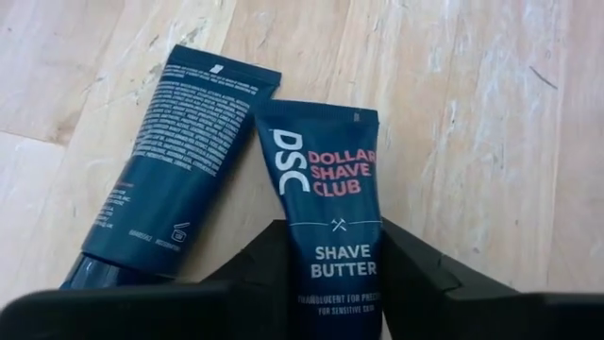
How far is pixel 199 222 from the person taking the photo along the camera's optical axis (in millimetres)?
95

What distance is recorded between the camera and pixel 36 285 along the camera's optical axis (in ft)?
0.33

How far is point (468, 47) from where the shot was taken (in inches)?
4.42

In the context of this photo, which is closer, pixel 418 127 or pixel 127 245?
pixel 127 245

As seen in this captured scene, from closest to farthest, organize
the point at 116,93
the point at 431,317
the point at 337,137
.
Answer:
the point at 431,317 < the point at 337,137 < the point at 116,93

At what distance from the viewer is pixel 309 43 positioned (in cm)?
11.0

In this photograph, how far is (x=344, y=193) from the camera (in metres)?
0.08

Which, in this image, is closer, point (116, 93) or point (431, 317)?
point (431, 317)

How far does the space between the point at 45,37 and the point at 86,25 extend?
0.048ft

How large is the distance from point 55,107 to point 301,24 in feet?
0.30

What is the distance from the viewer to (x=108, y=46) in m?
0.11

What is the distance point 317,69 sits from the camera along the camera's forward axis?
0.11 meters

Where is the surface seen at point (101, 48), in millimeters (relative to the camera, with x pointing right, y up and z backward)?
(-72, 44, -108)

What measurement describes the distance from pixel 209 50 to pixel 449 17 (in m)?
0.09

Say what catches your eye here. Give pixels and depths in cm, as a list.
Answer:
- table [472, 112]: 11.0 cm

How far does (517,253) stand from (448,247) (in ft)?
0.08

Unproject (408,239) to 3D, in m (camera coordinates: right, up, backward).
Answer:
(0.029, -0.018, -0.084)

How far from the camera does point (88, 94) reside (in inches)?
4.17
